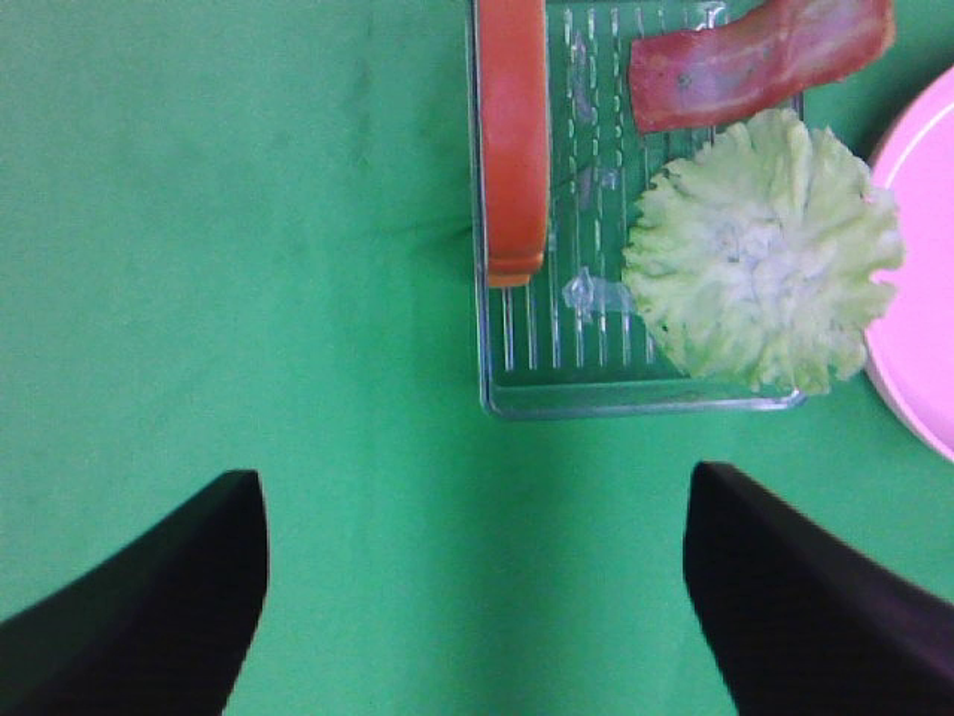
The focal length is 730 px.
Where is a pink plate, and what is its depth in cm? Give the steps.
Location: (913, 342)
Endpoints: (910, 106), (910, 427)
Size in pixels = 427 - 106 = 321 px
Real size: about 13.8 cm
Depth = focal length * real size / size in pixels = 730 * 13.8 / 321 = 31.4 cm
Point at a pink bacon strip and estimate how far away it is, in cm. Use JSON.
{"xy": [693, 78], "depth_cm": 33.7}
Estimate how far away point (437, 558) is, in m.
0.335
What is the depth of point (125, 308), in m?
0.320
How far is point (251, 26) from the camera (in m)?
0.321
